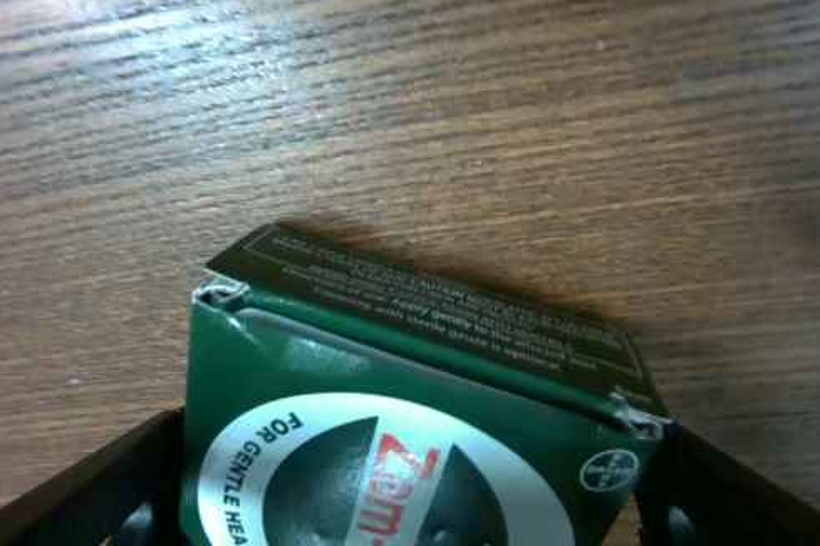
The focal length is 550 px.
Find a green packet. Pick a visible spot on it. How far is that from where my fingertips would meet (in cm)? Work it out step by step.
Where the fingertips would meet: at (412, 438), depth ≈ 9.5 cm
Green packet: at (423, 411), depth ≈ 7.1 cm
Ahead = object depth - fingertip depth = 7.1 - 9.5 = -2.4 cm
Right of the fingertips ≈ 0.2 cm
Down from the fingertips ≈ -1.2 cm
Total distance = sqrt(ahead^2 + right^2 + down^2) = sqrt((-2.4)^2 + 0.2^2 + (-1.2)^2) = 2.7 cm
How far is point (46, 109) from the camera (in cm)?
9.6
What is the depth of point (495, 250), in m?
0.092
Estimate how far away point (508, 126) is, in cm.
8.5
